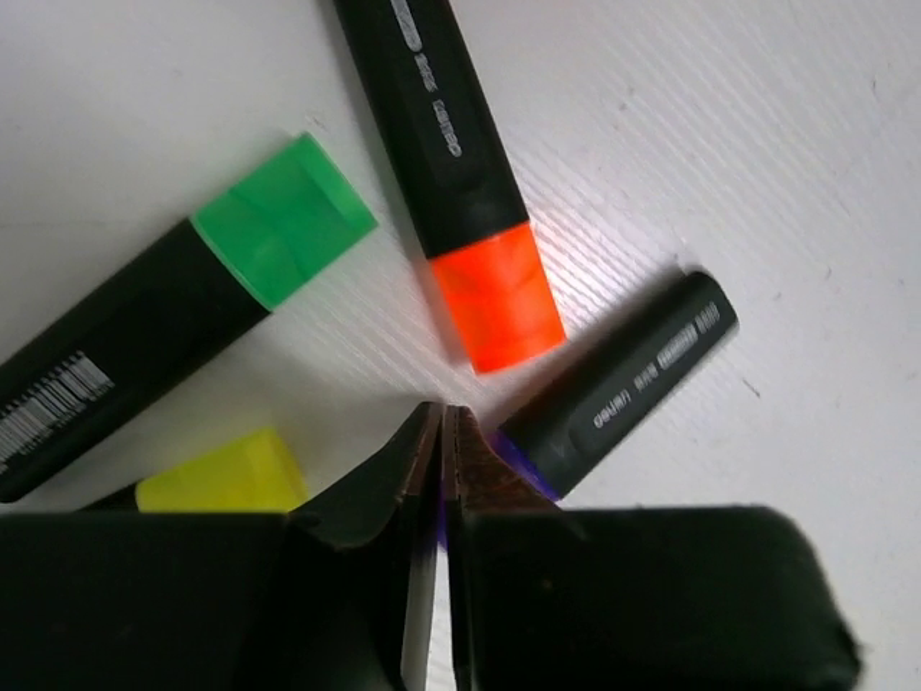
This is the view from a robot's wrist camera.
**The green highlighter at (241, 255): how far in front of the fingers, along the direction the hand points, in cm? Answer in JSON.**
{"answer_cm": 1.1}

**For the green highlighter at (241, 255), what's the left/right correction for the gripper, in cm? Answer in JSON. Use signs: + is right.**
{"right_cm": -4.2}

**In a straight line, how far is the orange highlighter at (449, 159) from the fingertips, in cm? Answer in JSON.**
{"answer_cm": 6.4}

